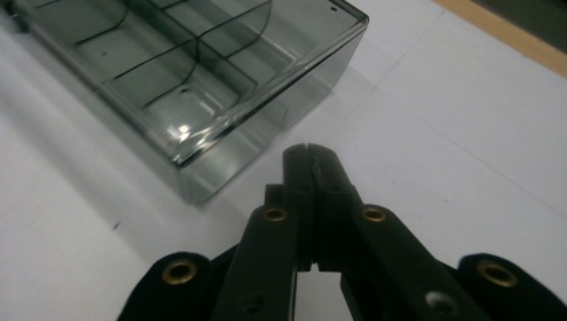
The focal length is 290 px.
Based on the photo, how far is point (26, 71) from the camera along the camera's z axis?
5.79 inches

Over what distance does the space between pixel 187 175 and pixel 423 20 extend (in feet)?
0.82

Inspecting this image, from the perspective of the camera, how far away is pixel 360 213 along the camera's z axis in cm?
7.1

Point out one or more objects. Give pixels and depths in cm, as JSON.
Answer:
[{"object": "box", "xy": [194, 74], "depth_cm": 16.7}]

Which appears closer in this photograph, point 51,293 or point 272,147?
point 51,293

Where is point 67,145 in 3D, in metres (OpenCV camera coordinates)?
(-0.098, -0.007, 0.132)

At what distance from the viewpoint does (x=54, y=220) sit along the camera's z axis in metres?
0.12

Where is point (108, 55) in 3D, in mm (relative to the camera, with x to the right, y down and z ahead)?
(-98, -59, 163)

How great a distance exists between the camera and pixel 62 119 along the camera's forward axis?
0.452 ft

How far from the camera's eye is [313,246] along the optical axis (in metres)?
0.08

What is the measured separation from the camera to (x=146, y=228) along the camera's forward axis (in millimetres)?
121

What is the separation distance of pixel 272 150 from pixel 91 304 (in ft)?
0.32

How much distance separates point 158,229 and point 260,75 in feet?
0.35

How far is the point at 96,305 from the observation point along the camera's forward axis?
0.344 feet

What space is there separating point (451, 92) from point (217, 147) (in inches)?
7.16

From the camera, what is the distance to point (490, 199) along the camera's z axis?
167 millimetres

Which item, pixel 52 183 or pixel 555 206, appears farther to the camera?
pixel 555 206

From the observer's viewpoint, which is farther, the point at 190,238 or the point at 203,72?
the point at 203,72
